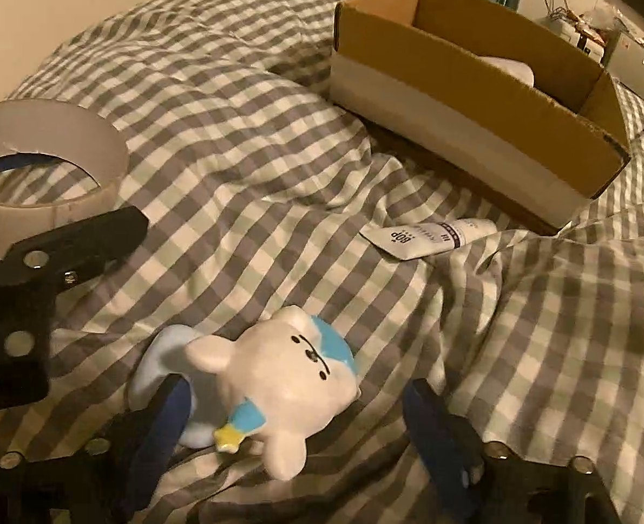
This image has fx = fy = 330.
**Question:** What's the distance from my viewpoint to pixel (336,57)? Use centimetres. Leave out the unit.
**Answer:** 20.7

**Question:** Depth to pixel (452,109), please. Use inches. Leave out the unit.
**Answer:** 7.4

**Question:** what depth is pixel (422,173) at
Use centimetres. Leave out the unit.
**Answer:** 23.1

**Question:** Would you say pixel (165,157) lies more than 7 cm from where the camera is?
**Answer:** Yes

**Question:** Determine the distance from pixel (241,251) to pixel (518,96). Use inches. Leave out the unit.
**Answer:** 7.0

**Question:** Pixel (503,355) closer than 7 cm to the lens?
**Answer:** No

